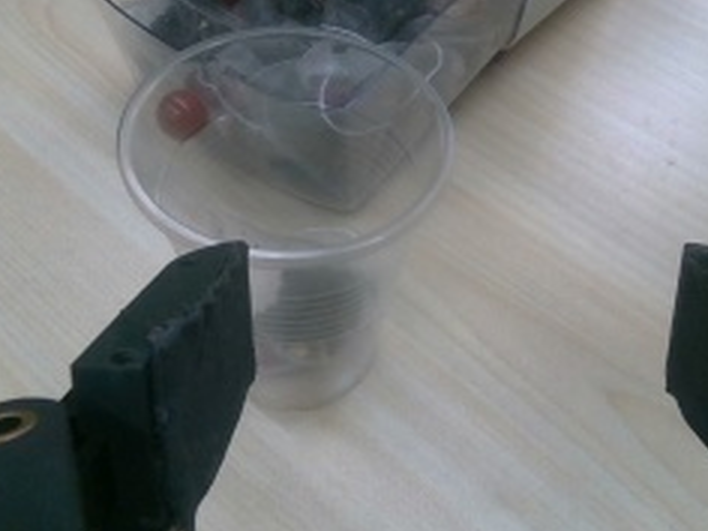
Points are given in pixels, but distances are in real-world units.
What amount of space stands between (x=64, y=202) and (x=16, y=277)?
0.110 feet

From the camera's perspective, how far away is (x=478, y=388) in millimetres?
209

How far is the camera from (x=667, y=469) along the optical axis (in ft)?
0.649

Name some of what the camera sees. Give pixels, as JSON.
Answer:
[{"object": "clear plastic cup", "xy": [283, 214]}]

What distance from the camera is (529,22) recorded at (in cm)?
27.7

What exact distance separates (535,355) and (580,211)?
6.9 cm

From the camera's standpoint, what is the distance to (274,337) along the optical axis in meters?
0.183

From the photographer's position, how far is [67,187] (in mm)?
246

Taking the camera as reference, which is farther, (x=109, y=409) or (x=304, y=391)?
(x=304, y=391)

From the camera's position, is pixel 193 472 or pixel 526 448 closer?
pixel 193 472

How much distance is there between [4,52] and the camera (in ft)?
0.938

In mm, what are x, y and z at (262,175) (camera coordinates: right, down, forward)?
(-33, -33, 242)

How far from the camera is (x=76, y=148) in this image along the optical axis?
0.843 feet

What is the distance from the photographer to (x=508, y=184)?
0.259 meters

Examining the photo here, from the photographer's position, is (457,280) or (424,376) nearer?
(424,376)

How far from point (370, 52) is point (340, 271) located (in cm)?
8.8

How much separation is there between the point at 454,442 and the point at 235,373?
124 mm

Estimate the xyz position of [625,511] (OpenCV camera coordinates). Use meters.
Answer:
(0.081, 0.073, 0.190)
